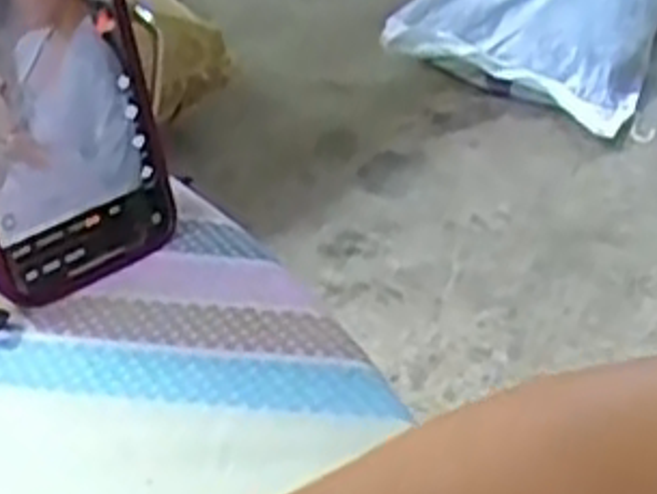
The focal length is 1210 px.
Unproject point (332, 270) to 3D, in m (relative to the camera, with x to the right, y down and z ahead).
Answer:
(0.006, 0.037, 1.884)

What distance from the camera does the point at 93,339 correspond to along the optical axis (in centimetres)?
41.5

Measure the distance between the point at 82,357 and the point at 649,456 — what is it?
196mm

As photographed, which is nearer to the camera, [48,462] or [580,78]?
[48,462]

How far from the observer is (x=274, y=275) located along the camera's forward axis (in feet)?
1.463

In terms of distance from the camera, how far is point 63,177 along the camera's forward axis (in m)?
0.428

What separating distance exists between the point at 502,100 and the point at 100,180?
6.090 ft

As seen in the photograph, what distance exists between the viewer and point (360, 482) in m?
0.254

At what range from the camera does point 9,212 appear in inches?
16.42

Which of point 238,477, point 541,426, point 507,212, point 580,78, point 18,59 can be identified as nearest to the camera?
point 541,426

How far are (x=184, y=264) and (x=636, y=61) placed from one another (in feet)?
6.851

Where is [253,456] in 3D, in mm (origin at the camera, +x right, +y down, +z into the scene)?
(-23, 64, 374)

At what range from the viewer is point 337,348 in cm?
41.4

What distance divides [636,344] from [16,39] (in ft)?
4.654

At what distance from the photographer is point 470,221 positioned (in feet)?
6.357

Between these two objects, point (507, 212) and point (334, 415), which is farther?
point (507, 212)

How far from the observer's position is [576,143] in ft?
7.205

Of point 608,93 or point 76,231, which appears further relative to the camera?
point 608,93

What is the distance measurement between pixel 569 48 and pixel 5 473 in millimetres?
1916

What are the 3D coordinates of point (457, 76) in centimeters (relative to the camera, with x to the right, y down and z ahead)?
(24.7, -32.7, 234.4)

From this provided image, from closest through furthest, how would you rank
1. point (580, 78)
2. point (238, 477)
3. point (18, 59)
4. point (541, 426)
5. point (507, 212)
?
point (541, 426), point (238, 477), point (18, 59), point (507, 212), point (580, 78)

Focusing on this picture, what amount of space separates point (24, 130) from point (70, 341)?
0.075 metres

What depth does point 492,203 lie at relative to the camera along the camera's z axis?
6.434 feet
